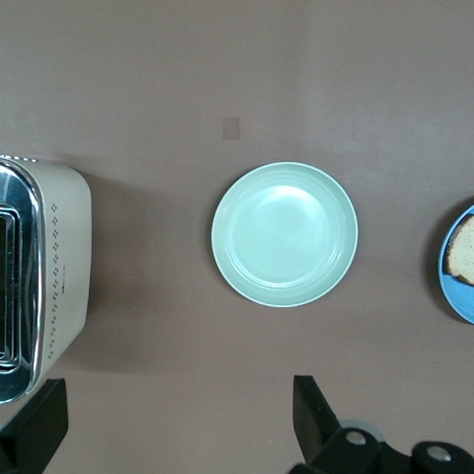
the plate at (285, 231) width, estimated:
200 millimeters
distance from the plate at (285, 231) to the toaster at (16, 212):
340 millimeters
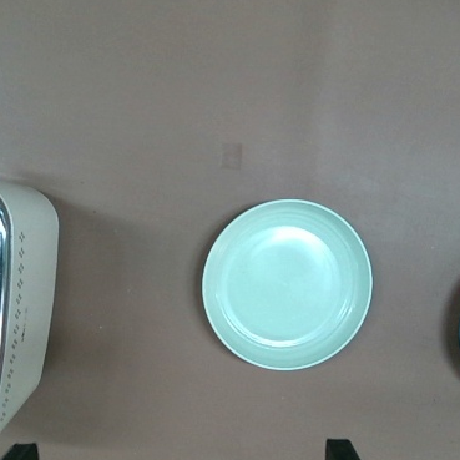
the mint-green plate width, estimated:
200 millimeters
